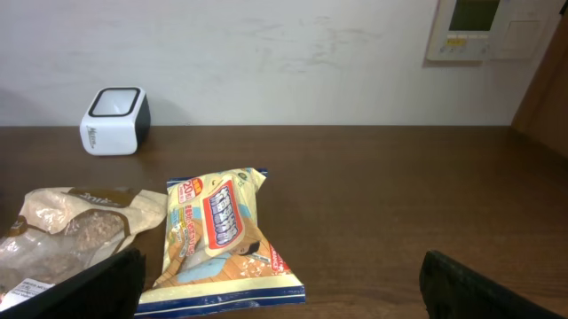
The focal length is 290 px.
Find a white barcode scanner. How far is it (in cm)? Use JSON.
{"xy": [115, 123], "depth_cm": 47.7}
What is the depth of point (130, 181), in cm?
43.2
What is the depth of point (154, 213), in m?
0.35
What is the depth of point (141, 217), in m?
0.34
